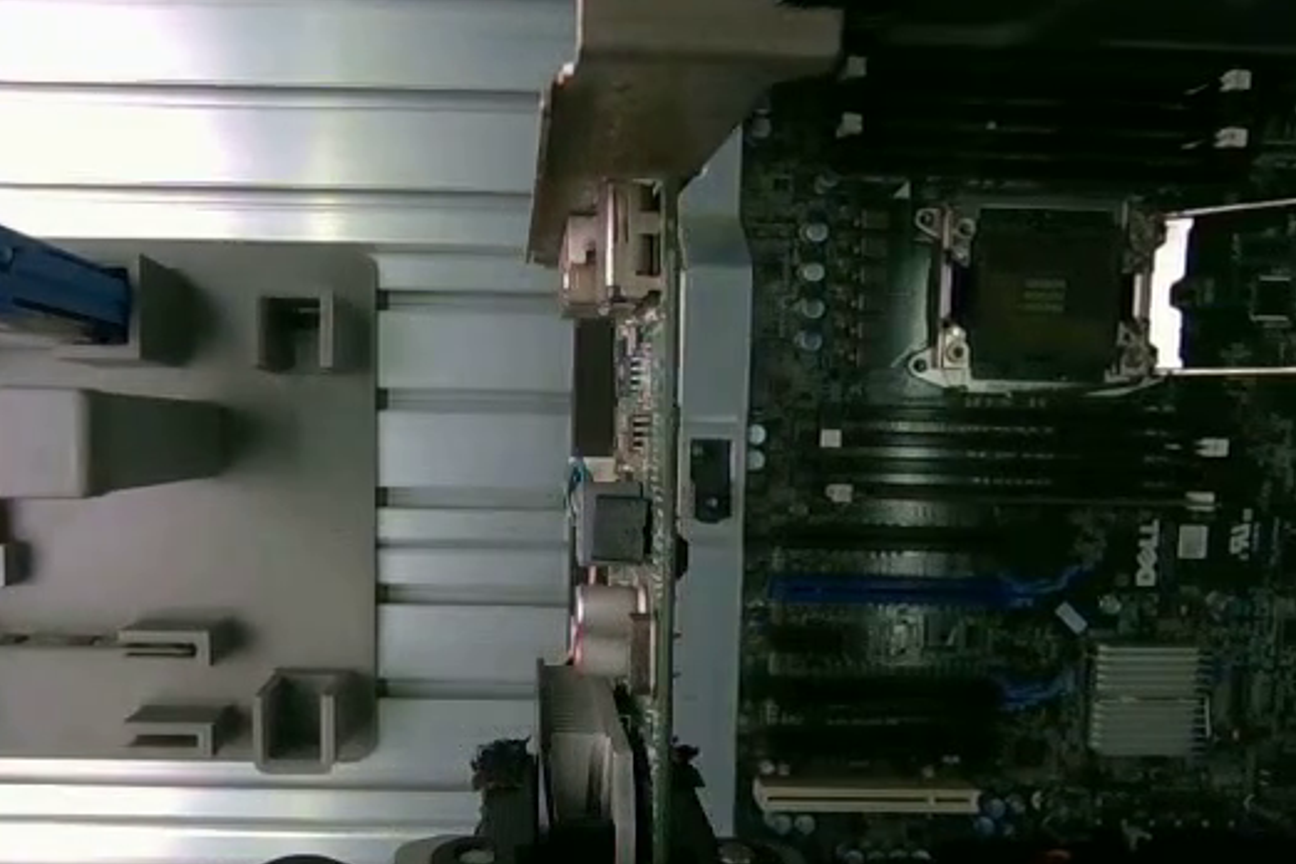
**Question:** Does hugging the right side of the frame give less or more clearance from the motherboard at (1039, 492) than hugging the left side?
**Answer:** Less

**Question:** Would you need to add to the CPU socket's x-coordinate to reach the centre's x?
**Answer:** No

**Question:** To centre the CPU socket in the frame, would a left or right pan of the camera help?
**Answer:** Right

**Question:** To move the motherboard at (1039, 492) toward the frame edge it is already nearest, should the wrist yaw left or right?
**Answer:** Left

